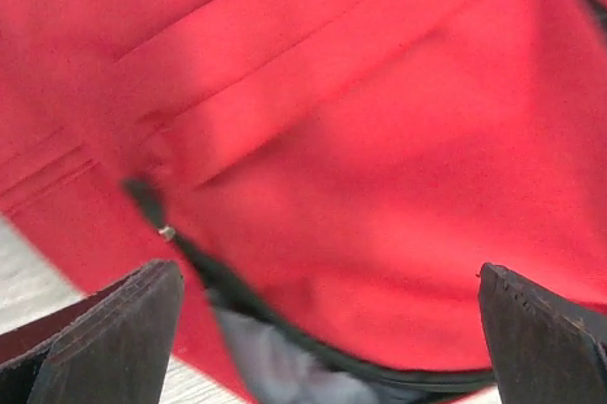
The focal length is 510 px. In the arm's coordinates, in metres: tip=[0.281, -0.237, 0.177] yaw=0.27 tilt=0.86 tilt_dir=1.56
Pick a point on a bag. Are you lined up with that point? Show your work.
Bag: pixel (356, 100)
Where the gripper would land if lowered vertically: (268, 237)
Gap right in the image: about 0.040 m
Gap up in the image: about 0.064 m
Image right, in the arm's axes = (cos(yaw), sin(yaw)) = (cos(0.27), sin(0.27)) = (0.964, 0.267)
Image up, in the arm's axes = (-sin(yaw), cos(yaw)) = (-0.267, 0.964)
Move = gap right * image right + gap up * image up = 0.040 * (0.964, 0.267) + 0.064 * (-0.267, 0.964) = (0.021, 0.072) m
Goal = tip + move = (0.281, -0.237) + (0.021, 0.072) = (0.302, -0.165) m
Length of the move = sqrt(0.021^2 + 0.072^2) = 0.075 m
Lined up (within 0.02 m)? 0.075 >= 0.02, so no
